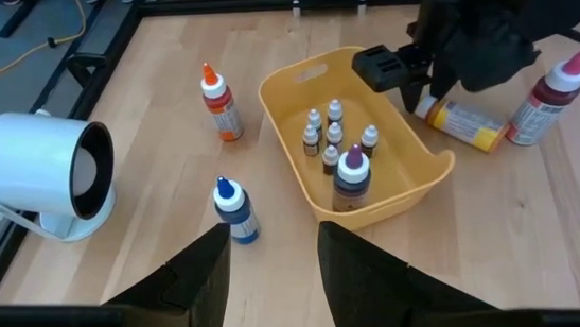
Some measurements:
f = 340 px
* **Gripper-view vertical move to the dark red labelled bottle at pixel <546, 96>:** Up
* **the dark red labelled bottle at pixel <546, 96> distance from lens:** 33.7 cm
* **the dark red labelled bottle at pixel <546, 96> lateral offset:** 28.6 cm to the right
